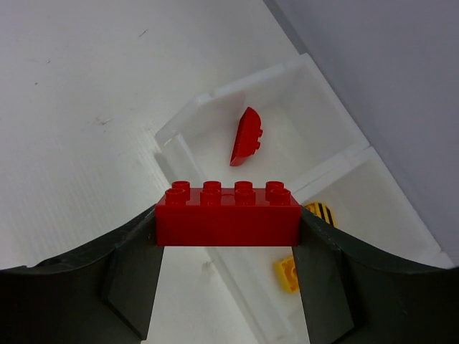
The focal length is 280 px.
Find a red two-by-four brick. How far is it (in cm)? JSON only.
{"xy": [227, 216], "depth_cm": 12.1}
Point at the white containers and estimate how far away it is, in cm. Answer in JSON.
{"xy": [188, 114], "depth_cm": 26.1}
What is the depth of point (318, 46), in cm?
39.8
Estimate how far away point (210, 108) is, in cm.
27.1
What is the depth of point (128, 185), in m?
0.294
